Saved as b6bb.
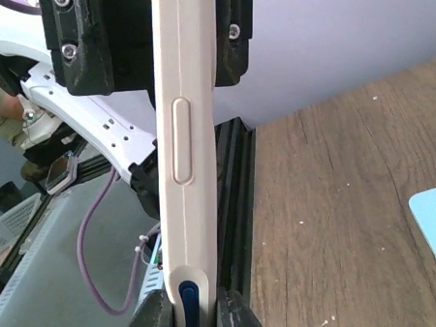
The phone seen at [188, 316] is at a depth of 0.080m.
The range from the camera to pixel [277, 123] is 0.707m.
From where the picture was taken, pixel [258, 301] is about 0.431m away.
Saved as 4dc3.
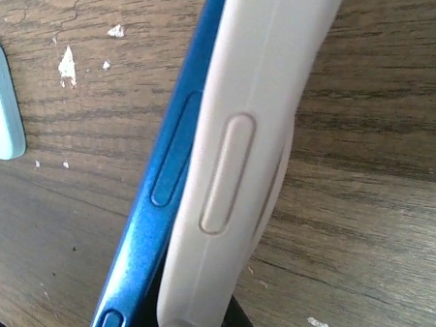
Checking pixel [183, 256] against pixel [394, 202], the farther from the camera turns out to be pixel [394, 202].
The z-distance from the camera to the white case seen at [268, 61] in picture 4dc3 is 0.046m.
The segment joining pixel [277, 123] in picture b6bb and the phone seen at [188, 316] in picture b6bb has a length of 0.646m.
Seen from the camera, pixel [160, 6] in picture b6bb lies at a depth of 0.076m.
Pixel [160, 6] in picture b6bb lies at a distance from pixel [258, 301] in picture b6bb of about 0.407m.
